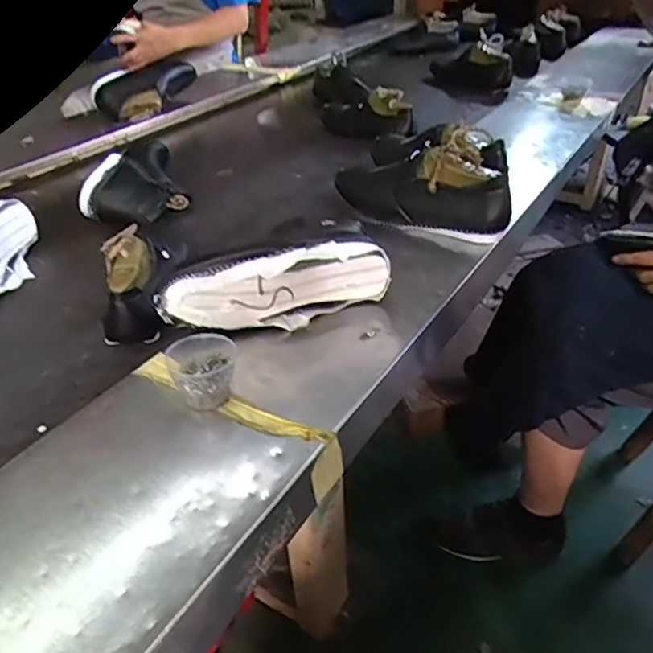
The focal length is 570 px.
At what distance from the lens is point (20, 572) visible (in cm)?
40.4

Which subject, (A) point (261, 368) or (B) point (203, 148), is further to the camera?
(B) point (203, 148)

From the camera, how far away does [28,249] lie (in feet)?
2.96

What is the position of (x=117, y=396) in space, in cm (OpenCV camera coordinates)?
(-20.2, 6.8, 54.8)

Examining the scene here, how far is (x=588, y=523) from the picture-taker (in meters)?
1.18

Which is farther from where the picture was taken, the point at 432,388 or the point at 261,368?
the point at 432,388

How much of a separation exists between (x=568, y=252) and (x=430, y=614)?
27.52 inches

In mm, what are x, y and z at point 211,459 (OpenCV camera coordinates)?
(-97, 113, 481)

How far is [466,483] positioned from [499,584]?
0.23m

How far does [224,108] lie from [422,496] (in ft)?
3.69

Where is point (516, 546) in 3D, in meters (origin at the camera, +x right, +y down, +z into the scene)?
(0.376, 0.435, 1.124)

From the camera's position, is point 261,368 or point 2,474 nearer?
point 2,474

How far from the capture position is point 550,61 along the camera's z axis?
170.8 centimetres

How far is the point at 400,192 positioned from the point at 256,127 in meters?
0.94

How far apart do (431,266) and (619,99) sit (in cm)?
85.4

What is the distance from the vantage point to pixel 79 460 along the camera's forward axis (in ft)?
1.57

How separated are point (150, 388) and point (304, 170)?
2.247ft

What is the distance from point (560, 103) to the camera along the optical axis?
1260 millimetres

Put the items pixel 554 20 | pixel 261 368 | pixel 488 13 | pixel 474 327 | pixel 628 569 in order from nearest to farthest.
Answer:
pixel 261 368
pixel 628 569
pixel 474 327
pixel 554 20
pixel 488 13

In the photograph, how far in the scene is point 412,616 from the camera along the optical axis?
1052 mm

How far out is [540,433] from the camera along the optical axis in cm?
93.0

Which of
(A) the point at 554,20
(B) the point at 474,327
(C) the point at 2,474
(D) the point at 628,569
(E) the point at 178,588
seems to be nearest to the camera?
(E) the point at 178,588

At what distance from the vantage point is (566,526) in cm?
116.4
